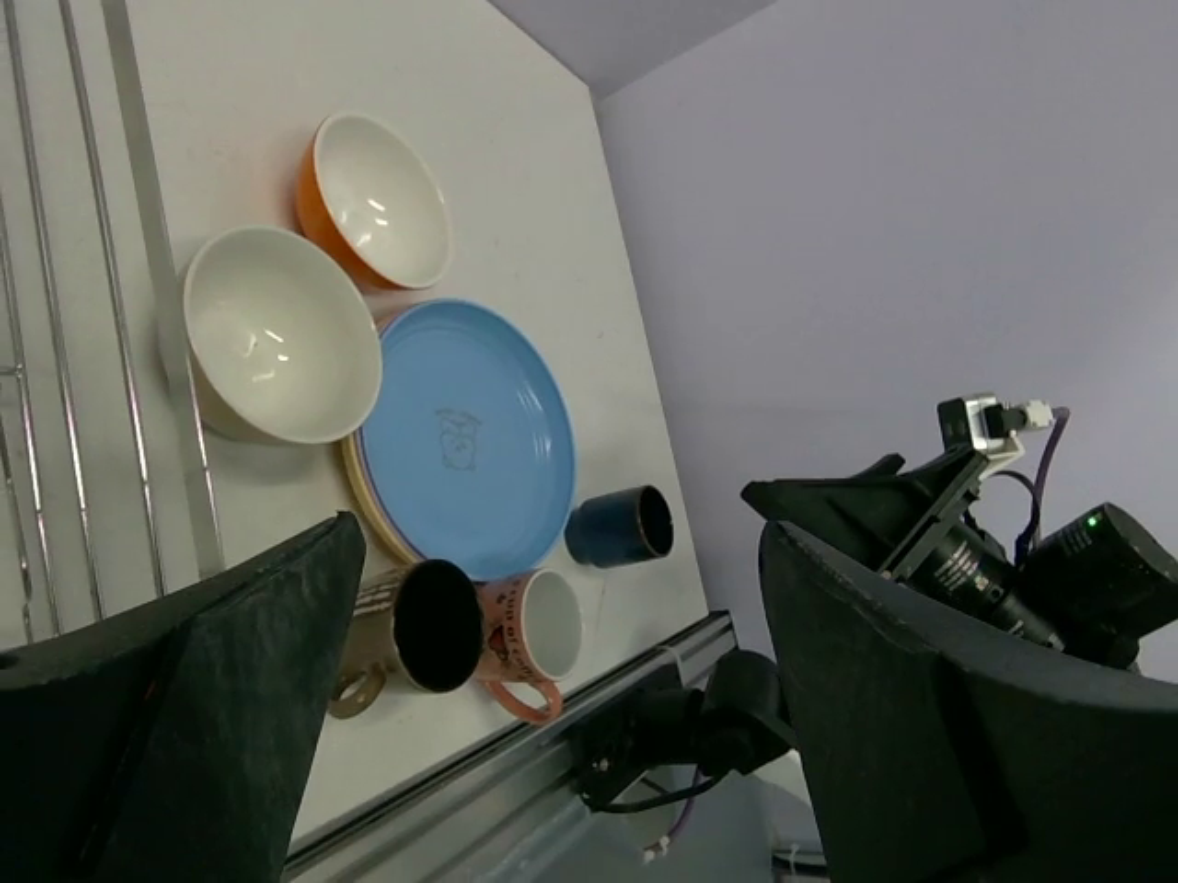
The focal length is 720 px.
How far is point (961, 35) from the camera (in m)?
0.760
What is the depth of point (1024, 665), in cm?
7.7
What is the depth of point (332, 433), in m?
0.377
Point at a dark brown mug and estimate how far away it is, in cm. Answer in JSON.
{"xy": [415, 633], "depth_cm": 39.5}
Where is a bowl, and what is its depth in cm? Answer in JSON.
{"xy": [284, 344], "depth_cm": 43.1}
